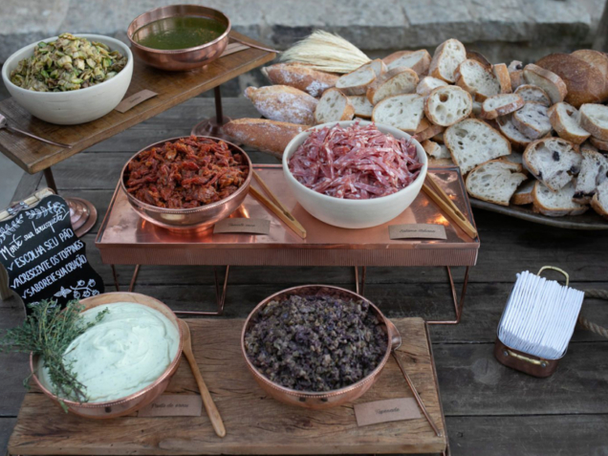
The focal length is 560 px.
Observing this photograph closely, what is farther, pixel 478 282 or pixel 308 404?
pixel 478 282

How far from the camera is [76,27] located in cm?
396

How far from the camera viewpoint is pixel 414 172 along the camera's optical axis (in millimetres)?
1744

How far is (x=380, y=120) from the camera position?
2.38m

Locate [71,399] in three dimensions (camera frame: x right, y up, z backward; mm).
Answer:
(-548, -403, -1315)

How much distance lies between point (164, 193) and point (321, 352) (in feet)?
2.23

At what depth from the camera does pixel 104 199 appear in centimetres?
244

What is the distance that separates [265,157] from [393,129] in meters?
0.92

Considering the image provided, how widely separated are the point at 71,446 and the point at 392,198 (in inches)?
41.4

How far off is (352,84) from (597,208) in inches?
45.8

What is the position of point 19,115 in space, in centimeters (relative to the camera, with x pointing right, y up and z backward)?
(-101, 40, -199)

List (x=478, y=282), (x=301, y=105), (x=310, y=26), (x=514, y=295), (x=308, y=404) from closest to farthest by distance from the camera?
(x=308, y=404), (x=514, y=295), (x=478, y=282), (x=301, y=105), (x=310, y=26)

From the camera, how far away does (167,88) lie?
2157 mm

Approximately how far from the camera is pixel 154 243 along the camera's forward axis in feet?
5.59

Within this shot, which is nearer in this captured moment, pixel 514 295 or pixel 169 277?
pixel 514 295

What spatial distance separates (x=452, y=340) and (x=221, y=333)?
0.78m

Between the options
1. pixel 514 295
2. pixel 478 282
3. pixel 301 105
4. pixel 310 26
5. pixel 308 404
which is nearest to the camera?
pixel 308 404

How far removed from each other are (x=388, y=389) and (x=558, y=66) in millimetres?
1743

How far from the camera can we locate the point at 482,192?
7.33 feet

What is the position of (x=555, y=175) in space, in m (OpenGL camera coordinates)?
(0.96, 0.20, -2.17)

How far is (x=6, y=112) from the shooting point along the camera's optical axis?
2.00 m

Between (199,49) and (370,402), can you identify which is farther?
(199,49)

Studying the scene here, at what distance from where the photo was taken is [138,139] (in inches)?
110
